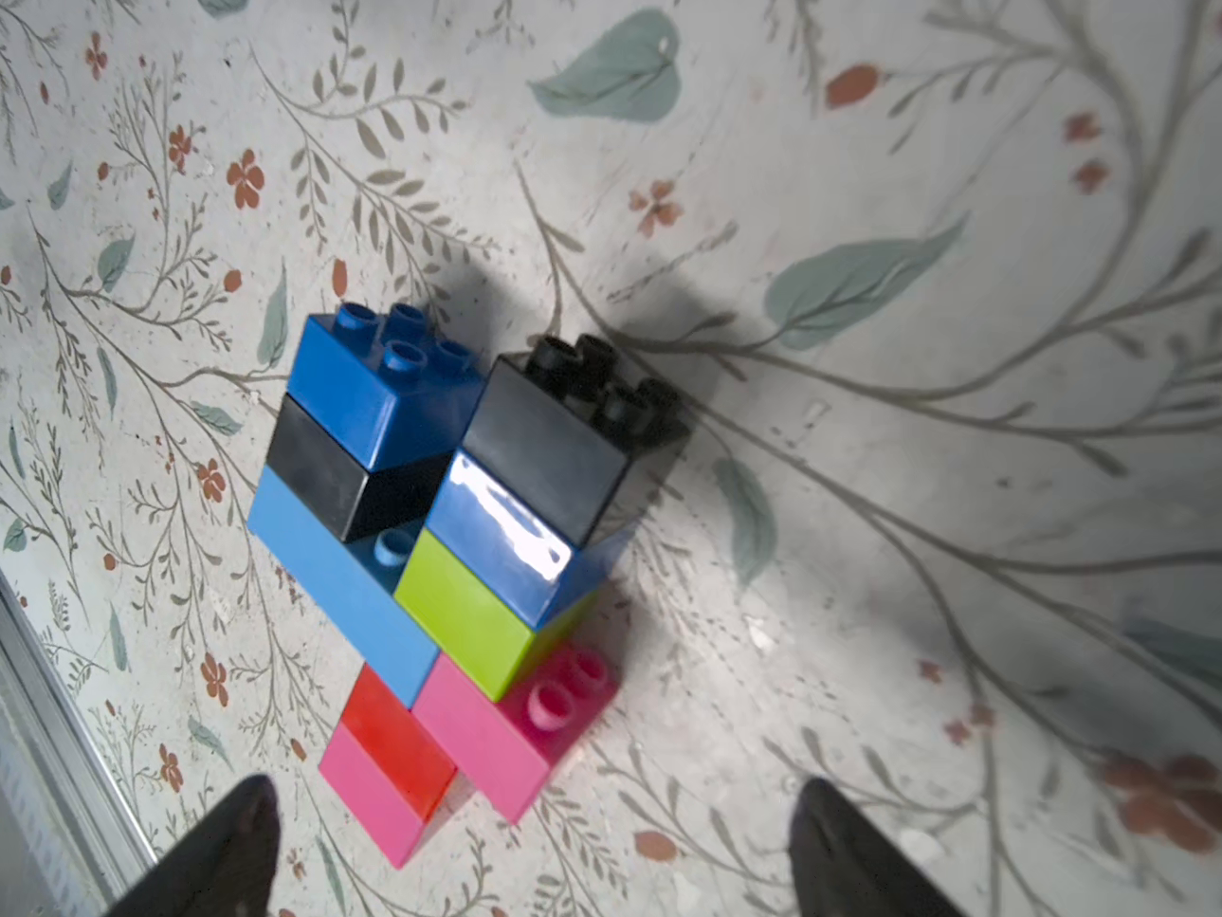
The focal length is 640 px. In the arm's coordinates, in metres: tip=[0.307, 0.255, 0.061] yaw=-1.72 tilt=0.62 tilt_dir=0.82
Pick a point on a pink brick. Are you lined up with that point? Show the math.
Pink brick: pixel (506, 742)
Spot straight below the gripper: (669, 664)
Error right in the image ≈ -0.023 m
Error up in the image ≈ -0.010 m
Image right, in the arm's axes = (cos(yaw), sin(yaw)) = (cos(-1.72), sin(-1.72)) = (-0.149, -0.989)
Image up, in the arm's axes = (-sin(yaw), cos(yaw)) = (0.989, -0.149)
Move = error right × image right + error up × image up = -0.023 × (-0.149, -0.989) + (-0.010) × (0.989, -0.149) = (-0.006, 0.024) m
New position = tip + move = (0.307, 0.255) + (-0.006, 0.024) = (0.301, 0.279) m
Length of the move = √((-0.006)² + 0.024²) = 0.025 m
Lined up (within 0.02 m)? 0.025 ≥ 0.02, so no
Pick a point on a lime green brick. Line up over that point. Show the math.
Lime green brick: pixel (487, 640)
Spot straight below the gripper: (669, 664)
Error right in the image ≈ -0.028 m
Error up in the image ≈ 0.010 m
Image right, in the arm's axes = (cos(yaw), sin(yaw)) = (cos(-1.72), sin(-1.72)) = (-0.149, -0.989)
Image up, in the arm's axes = (-sin(yaw), cos(yaw)) = (0.989, -0.149)
Move = error right × image right + error up × image up = -0.028 × (-0.149, -0.989) + 0.010 × (0.989, -0.149) = (0.014, 0.026) m
New position = tip + move = (0.307, 0.255) + (0.014, 0.026) = (0.321, 0.281) m
Length of the move = √(0.014² + 0.026²) = 0.030 m
Already lined up (within 0.02 m)? 0.030 ≥ 0.02, so no
